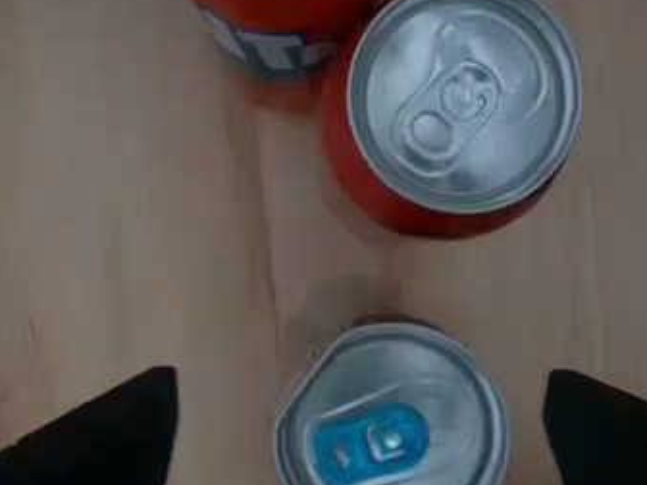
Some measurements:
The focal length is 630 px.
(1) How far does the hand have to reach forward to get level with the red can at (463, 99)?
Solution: 5.4 cm
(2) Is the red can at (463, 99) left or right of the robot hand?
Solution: right
